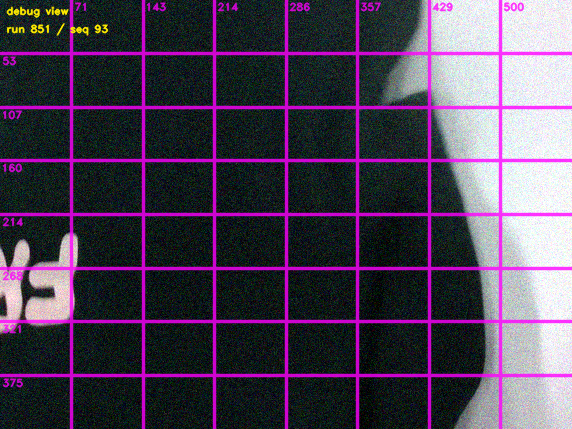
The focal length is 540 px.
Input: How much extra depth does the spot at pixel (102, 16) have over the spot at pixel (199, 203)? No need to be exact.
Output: Around 6 centimeters
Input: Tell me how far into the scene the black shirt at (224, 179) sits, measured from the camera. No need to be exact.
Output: Around 26 centimeters
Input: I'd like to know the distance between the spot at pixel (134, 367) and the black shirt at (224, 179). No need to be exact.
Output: Around 10 centimeters
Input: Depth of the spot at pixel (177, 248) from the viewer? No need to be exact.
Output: Around 26 centimeters
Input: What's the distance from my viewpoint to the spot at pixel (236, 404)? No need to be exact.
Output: Around 23 centimeters
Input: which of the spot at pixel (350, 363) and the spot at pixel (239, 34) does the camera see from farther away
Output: The spot at pixel (239, 34)
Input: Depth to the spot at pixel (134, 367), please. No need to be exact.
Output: Around 26 centimeters
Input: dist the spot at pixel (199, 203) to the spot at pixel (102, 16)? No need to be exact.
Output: Around 14 centimeters
